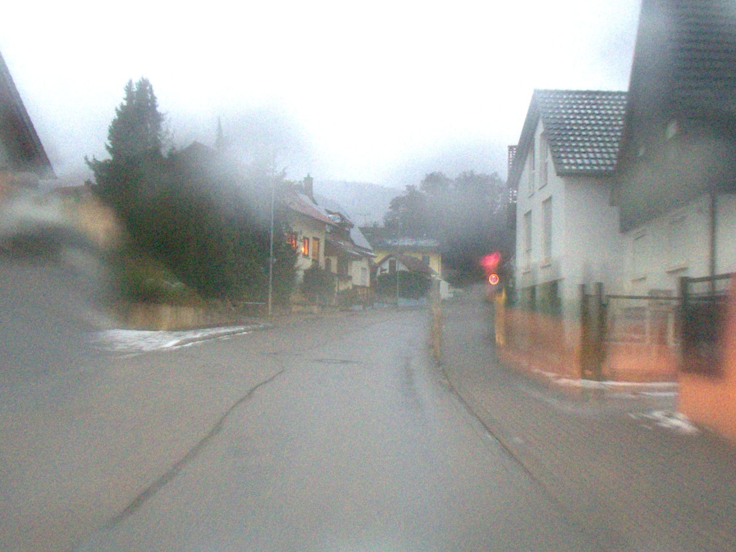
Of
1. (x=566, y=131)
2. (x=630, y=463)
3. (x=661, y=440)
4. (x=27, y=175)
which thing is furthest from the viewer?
(x=27, y=175)

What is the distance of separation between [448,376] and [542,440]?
696cm

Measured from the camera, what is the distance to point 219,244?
3313 centimetres

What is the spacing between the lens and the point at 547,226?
31.7 metres

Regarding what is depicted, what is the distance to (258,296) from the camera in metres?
43.9

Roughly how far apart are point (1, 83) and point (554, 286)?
25171 mm

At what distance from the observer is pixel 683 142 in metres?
19.5

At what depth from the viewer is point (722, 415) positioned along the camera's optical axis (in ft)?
29.4

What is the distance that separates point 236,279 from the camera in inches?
1379

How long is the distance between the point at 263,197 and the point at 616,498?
39358 mm

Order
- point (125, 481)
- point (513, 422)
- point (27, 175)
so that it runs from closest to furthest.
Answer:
point (125, 481) < point (513, 422) < point (27, 175)

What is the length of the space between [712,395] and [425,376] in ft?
23.2

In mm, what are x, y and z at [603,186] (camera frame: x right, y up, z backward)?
(7653, 2782, -28124)

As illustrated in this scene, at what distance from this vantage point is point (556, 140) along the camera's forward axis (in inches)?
1143

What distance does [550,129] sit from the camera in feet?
97.2

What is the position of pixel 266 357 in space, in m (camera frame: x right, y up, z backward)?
(-2.21, -1.69, -18.82)

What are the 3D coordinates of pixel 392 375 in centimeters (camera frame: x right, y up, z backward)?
(45, -174, -1586)

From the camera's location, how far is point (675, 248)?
20518mm

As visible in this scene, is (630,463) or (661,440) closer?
(630,463)

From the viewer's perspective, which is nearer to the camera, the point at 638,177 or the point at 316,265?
the point at 638,177

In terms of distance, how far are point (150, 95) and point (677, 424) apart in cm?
3088

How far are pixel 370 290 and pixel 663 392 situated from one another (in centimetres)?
6263

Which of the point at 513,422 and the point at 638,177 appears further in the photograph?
the point at 638,177
